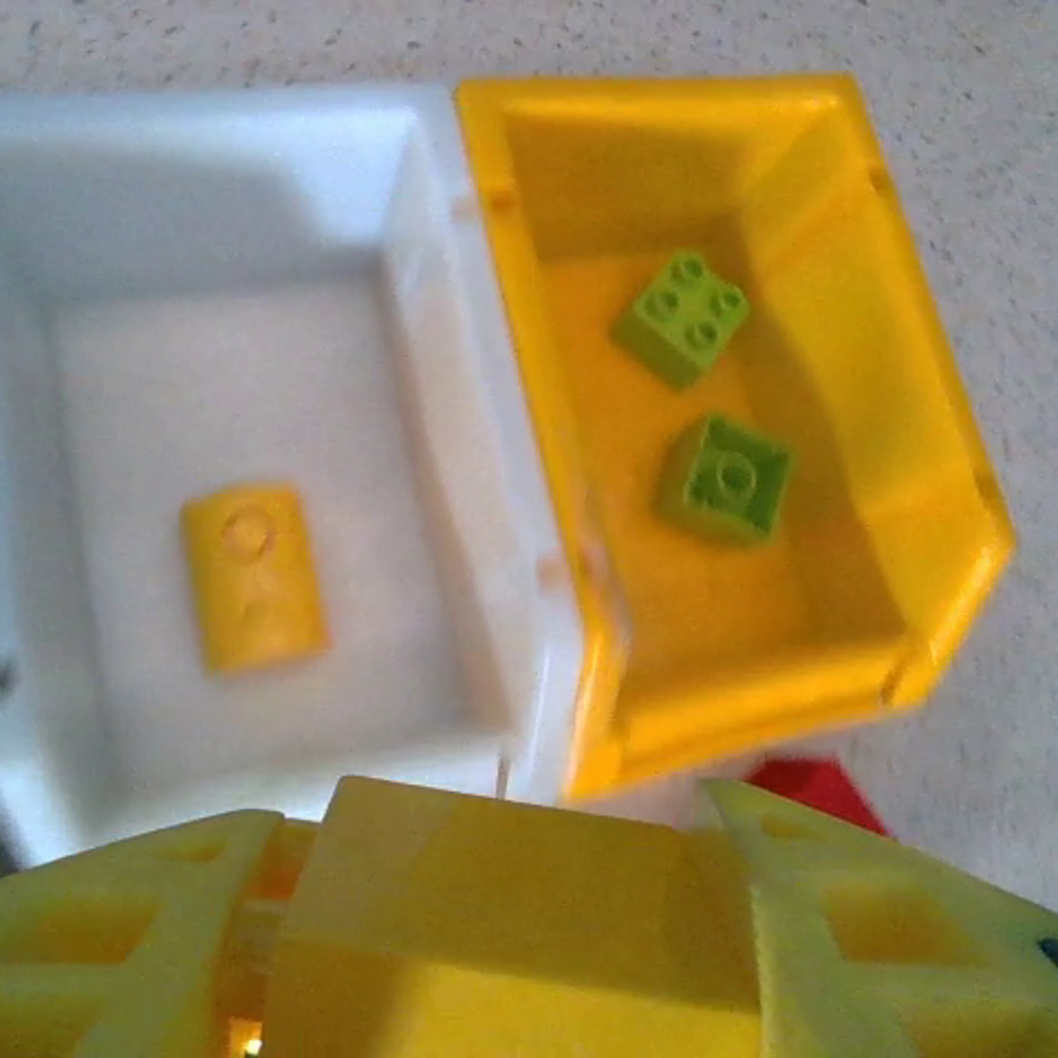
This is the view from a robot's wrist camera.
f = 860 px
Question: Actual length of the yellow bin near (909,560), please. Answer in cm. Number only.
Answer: 18.1

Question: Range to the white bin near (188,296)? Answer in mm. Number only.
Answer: 261

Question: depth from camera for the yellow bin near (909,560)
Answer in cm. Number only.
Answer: 23.9

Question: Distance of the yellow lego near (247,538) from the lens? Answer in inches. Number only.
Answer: 8.8

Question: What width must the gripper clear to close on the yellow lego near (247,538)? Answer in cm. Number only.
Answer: 3.1

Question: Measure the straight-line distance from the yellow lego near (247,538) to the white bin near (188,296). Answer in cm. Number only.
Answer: 8.7

